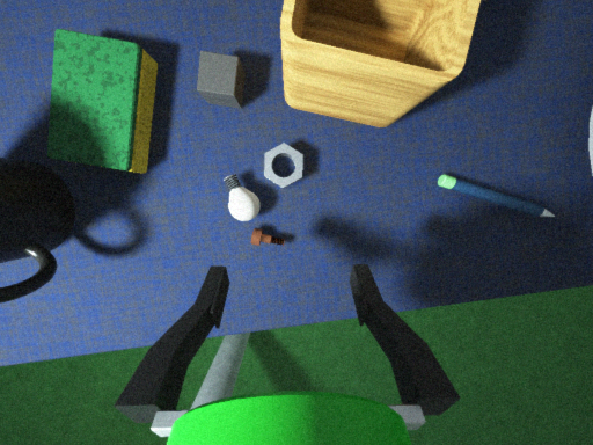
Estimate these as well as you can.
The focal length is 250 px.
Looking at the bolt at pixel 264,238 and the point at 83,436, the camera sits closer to the bolt at pixel 264,238.
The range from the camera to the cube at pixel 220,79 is 19 cm.
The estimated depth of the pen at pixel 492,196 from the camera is 22 cm.
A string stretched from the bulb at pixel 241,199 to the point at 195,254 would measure 7 cm.
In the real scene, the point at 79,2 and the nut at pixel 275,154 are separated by 21 cm, point to point.
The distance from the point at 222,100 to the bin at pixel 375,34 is 14 cm.
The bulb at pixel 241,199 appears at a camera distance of 20 cm.
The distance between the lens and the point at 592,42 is 22 cm.
